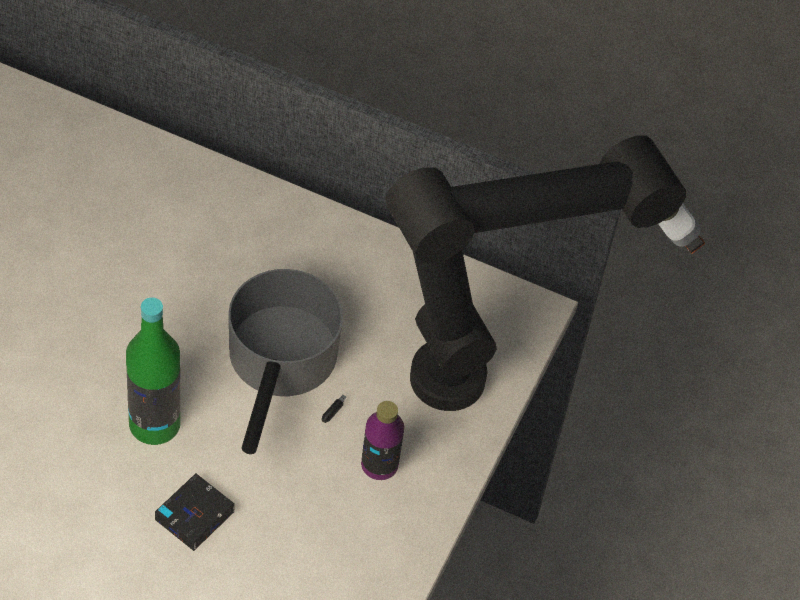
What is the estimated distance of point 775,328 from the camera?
4.381m

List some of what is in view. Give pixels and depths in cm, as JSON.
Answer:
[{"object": "plug", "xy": [333, 409], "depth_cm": 317.1}, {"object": "box", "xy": [194, 511], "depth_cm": 303.7}]

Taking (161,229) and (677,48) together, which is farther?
(677,48)

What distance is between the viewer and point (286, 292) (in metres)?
3.254

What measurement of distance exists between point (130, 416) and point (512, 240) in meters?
0.717

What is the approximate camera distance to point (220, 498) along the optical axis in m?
3.052

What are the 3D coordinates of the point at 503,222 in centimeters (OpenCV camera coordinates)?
(13.9, -10.4, 285.7)

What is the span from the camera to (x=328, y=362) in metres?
3.176

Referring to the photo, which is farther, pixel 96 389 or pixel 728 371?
pixel 728 371

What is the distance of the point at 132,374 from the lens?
299.3 centimetres

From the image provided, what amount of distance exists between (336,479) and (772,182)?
5.946ft

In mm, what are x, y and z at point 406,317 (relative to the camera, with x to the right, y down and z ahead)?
(10, 27, 3294)

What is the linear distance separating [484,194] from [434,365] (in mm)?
406

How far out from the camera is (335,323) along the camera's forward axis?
3.224m

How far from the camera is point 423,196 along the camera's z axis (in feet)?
9.210

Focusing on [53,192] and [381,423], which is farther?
[53,192]

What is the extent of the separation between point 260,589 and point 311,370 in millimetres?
344

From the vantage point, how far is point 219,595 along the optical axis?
117.87 inches
